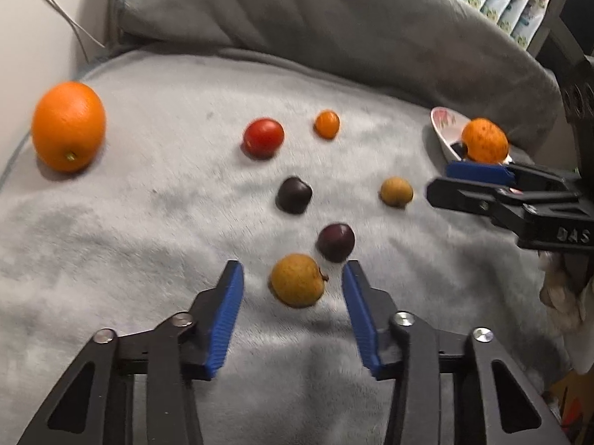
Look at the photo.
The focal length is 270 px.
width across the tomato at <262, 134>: 30 millimeters
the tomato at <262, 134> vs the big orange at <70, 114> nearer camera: the big orange
